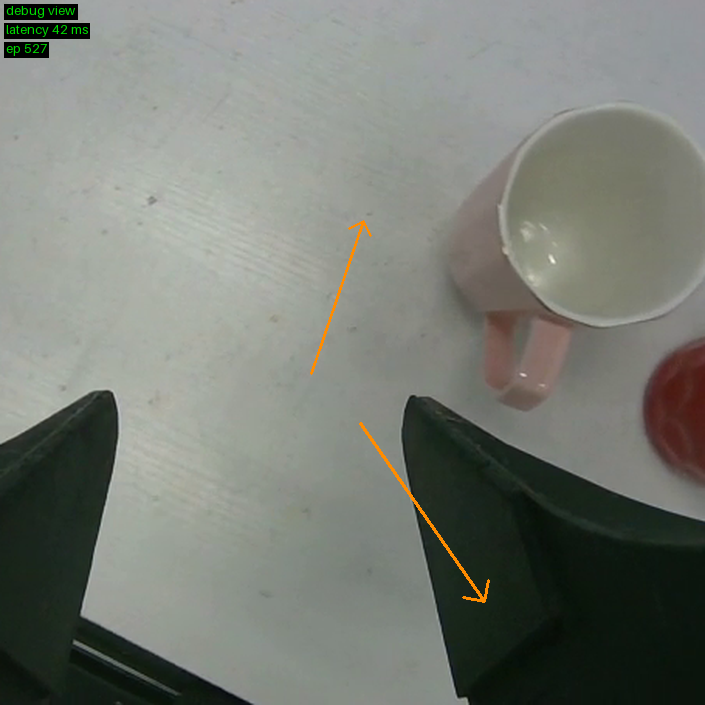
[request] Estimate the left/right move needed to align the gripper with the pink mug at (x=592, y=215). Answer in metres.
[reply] 0.154 metres to the right
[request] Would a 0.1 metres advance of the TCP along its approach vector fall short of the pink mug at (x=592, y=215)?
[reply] yes
